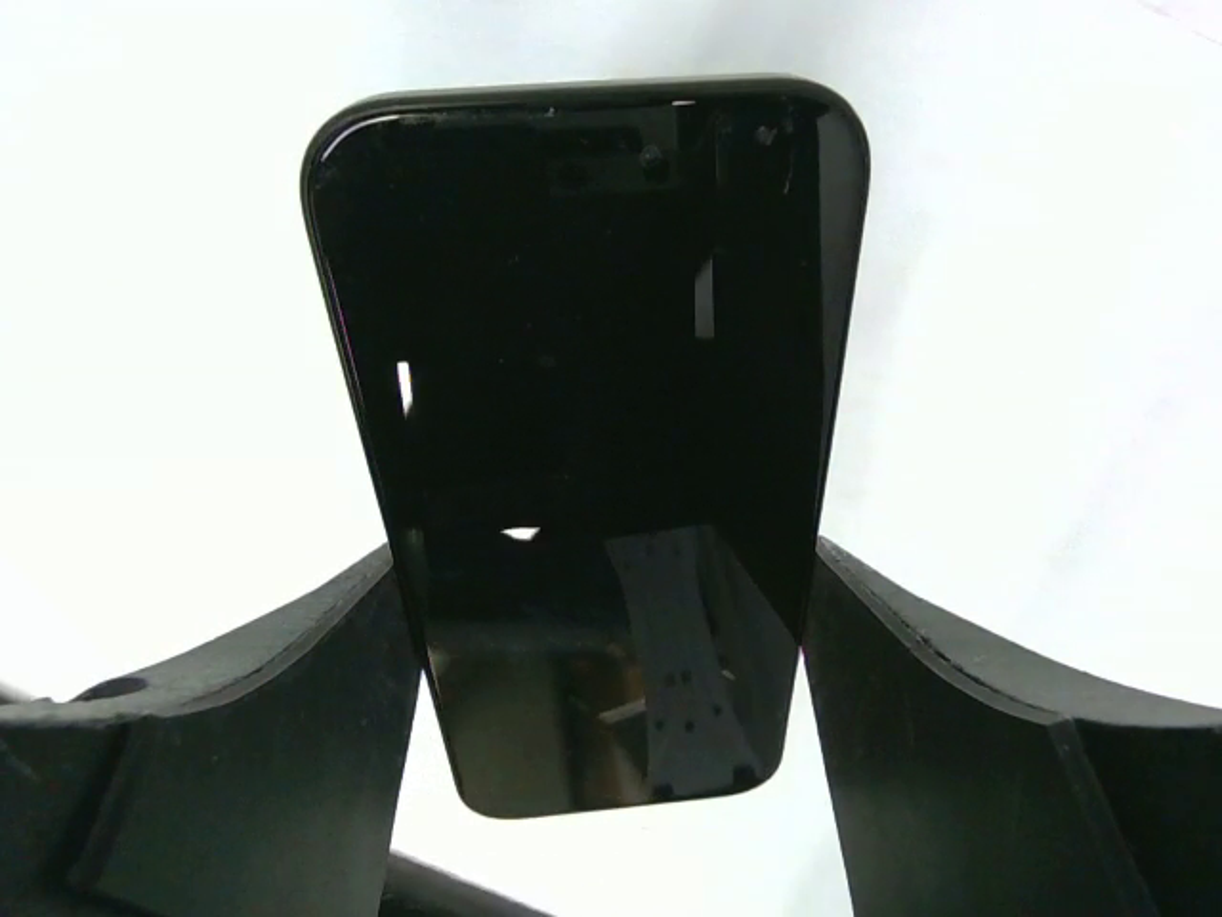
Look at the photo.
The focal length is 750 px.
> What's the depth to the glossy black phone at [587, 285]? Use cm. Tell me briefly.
Along the camera's viewing axis, the glossy black phone at [587, 285] is 9.9 centimeters out.
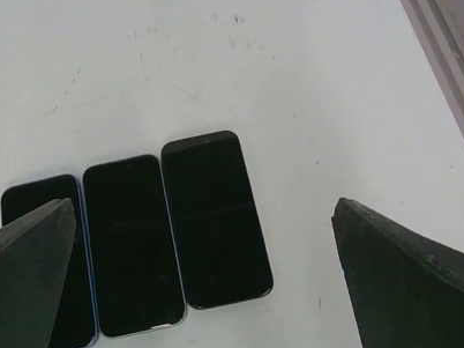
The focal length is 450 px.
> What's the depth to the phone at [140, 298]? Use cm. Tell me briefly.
Along the camera's viewing axis, the phone at [140, 298] is 35.4 centimeters out.
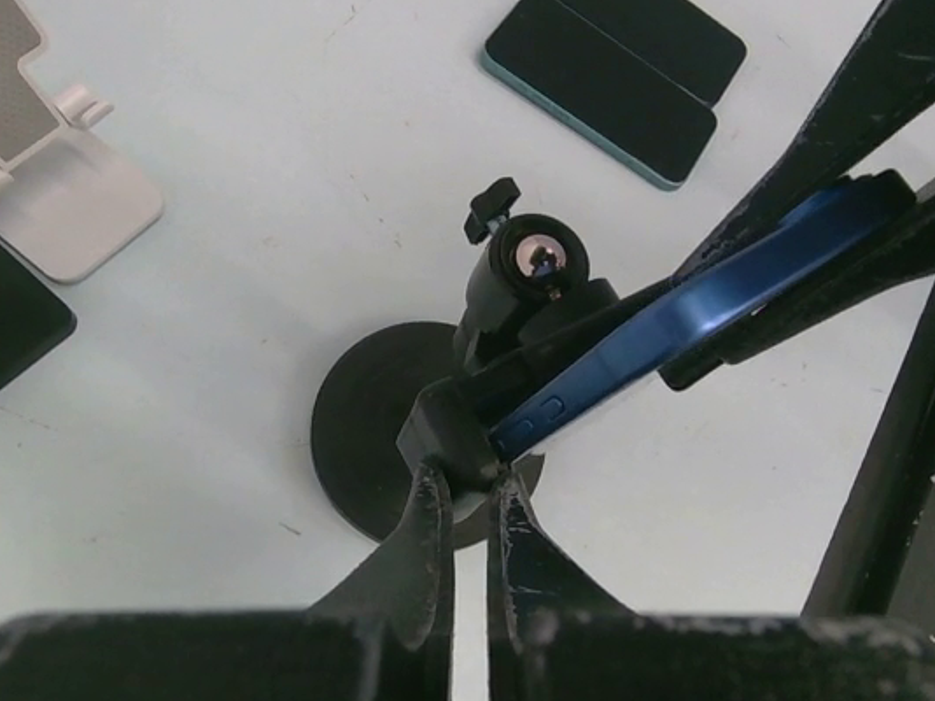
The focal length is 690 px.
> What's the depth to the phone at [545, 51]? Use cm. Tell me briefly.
Along the camera's viewing axis, the phone at [545, 51] is 41.6 centimeters out.
